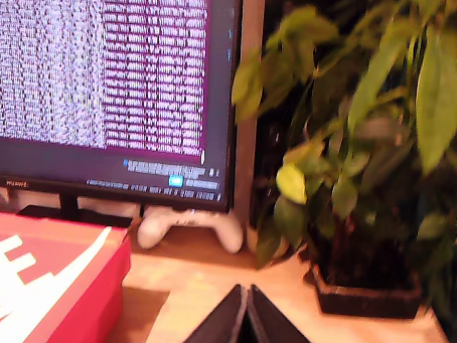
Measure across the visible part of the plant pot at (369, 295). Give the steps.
True size: about 12.2 cm
Edge pixels: (315, 288), (416, 310)
Size in the image = sqrt((416 - 315)^2 + (310 - 288)^2) = 103 px
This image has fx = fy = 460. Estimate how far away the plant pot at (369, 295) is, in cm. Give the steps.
Depth = focal length * true size / size in the image = 460 * 12.2 / 103 = 54.5 cm
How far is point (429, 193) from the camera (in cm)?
49.0
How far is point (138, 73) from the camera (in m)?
0.512
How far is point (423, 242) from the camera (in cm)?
53.8
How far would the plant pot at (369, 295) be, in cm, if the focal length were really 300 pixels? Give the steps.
Depth = focal length * true size / size in the image = 300 * 12.2 / 103 = 35.5 cm
